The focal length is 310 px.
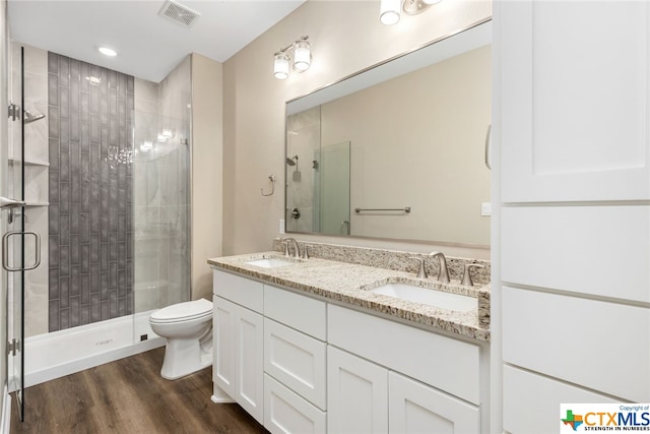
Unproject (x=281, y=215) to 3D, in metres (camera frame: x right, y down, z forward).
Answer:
(-0.32, -0.01, 2.28)

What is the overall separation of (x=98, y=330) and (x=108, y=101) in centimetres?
219

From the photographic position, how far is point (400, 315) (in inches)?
38.1

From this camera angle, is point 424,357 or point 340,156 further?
point 340,156

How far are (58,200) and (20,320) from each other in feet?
4.18

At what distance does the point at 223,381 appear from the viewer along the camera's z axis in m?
1.80

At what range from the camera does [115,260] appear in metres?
3.04

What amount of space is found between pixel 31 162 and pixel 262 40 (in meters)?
2.11

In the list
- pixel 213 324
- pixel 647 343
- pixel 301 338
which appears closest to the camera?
pixel 647 343

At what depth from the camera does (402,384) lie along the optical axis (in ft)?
3.22

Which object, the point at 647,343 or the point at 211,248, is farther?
the point at 211,248

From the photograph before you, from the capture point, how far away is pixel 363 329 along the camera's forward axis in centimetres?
109

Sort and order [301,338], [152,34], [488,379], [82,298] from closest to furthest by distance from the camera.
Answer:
[488,379] < [301,338] < [152,34] < [82,298]

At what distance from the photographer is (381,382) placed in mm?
1034

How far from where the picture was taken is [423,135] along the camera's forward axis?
1.52 metres

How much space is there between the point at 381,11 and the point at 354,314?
143cm

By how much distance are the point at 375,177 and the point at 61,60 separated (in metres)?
3.01

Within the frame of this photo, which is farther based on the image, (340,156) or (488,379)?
(340,156)

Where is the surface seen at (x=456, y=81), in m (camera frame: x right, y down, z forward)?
(0.60, -0.61, 1.40)

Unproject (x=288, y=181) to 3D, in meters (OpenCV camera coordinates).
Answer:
(-0.26, -0.26, 2.22)

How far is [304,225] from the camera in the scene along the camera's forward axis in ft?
6.97

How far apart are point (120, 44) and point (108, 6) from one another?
1.64 ft

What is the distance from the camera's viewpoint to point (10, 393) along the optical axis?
1.94 meters
